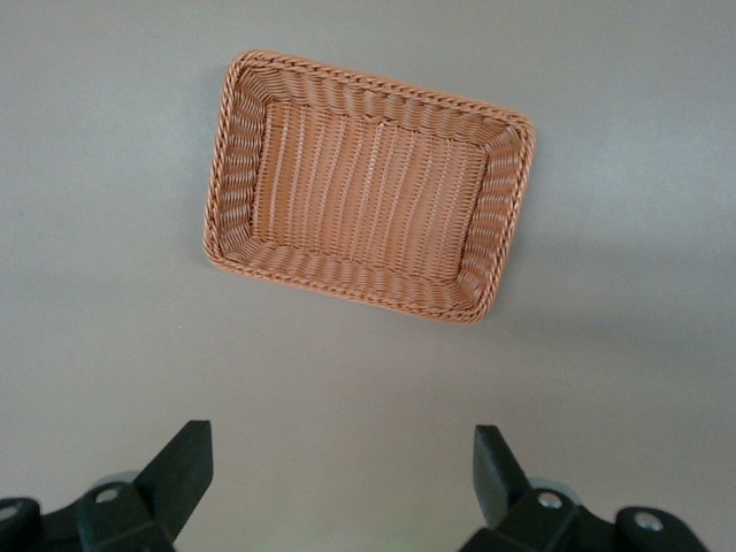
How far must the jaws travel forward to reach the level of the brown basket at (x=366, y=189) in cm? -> approximately 40.4 cm
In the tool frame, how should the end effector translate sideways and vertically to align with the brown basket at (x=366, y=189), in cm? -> right by 0.3 cm; up by 14.1 cm
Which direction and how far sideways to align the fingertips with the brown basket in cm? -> right by 0.3 cm
